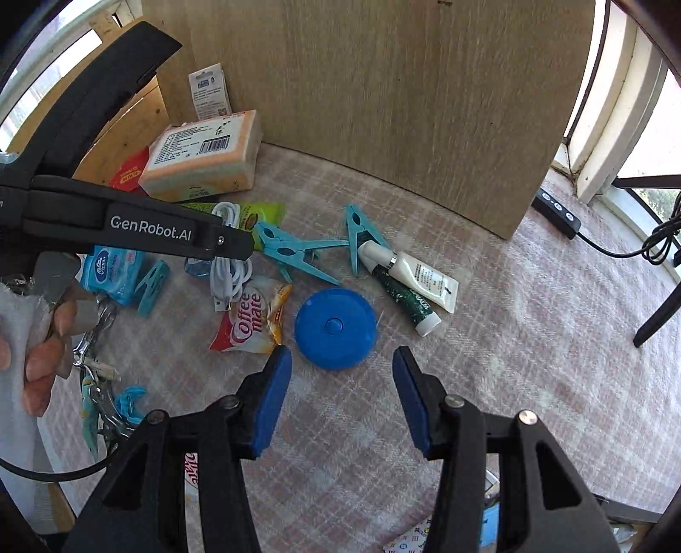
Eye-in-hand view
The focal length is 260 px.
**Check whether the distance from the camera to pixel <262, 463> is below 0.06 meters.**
no

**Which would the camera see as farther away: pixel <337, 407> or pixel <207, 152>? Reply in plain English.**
Pixel <207, 152> is more distant.

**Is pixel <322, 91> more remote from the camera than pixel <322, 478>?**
yes

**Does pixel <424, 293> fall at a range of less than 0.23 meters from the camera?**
yes

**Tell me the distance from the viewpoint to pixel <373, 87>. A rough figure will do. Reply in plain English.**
It's about 0.14 meters away.

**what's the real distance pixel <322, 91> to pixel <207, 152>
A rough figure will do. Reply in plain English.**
About 0.11 meters.

